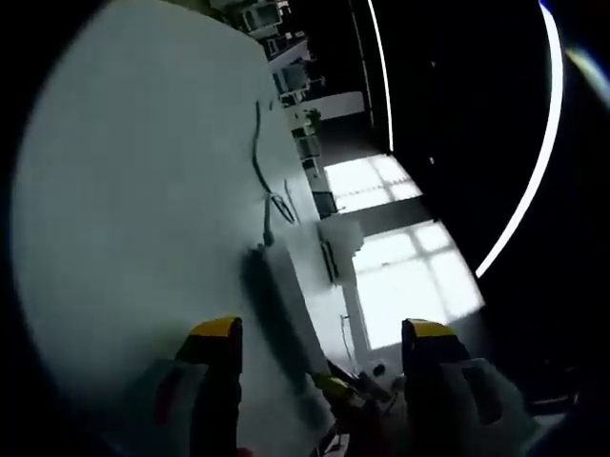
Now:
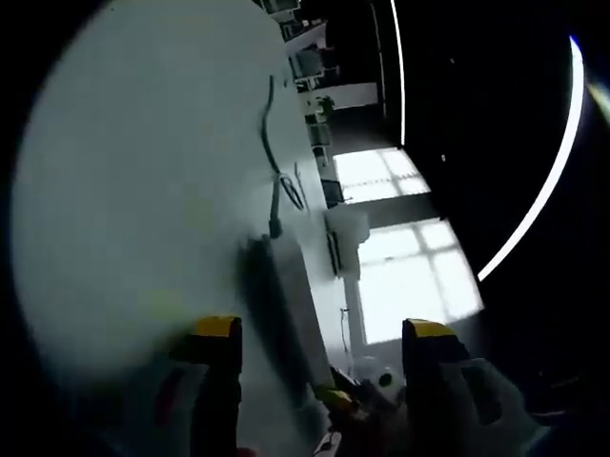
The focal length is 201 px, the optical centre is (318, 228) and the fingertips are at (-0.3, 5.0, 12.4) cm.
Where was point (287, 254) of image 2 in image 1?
[280, 259]
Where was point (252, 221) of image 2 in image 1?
[248, 233]
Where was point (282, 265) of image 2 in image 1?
[276, 269]
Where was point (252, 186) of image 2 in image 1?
[246, 202]
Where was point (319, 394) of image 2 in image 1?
[319, 382]
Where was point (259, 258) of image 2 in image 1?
[257, 265]
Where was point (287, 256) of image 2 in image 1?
[280, 261]
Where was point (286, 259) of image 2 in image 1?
[279, 264]
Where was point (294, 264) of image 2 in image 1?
[287, 268]
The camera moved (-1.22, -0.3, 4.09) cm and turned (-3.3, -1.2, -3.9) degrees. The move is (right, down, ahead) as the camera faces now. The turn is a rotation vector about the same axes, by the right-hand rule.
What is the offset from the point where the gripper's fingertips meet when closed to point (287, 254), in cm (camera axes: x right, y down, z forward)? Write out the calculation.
Same point in image 1: (280, 259)
Lens distortion: small
With the camera's turn undone = (280, 259) rotated by (3.3, 1.2, 3.9) degrees = (283, 245)
Parallax in y = 245 - 254 = -9 px, too small to triangulate
Depth: about 15.4 cm
Right of the camera = (x - centre x) * depth / focal length = (287 - 318) * 15.4 / 201 = -2.4 cm
Down from the camera = (y - centre y) * depth / focal length = (254 - 228) * 15.4 / 201 = 2.0 cm
Offset = (right, down, depth) - fingertips = (-2.4, 2.0, 15.4) - (-0.3, 5.0, 12.4) = (-2.1, -3.0, 3.0) cm
Between the fingers? no
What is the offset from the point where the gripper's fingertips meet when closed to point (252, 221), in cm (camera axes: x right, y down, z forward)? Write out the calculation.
Same point in image 1: (248, 233)
Lens distortion: small
With the camera's turn undone = (248, 233) rotated by (3.3, 1.2, 3.9) degrees = (253, 217)
Parallax in y = 217 - 221 = -4 px, too small to triangulate
Depth: about 18.6 cm
Right of the camera: about -6.4 cm
Down from the camera: about -0.7 cm
Offset = (right, down, depth) - fingertips = (-6.4, -0.7, 18.6) - (-0.3, 5.0, 12.4) = (-6.1, -5.7, 6.2) cm
Between the fingers? no
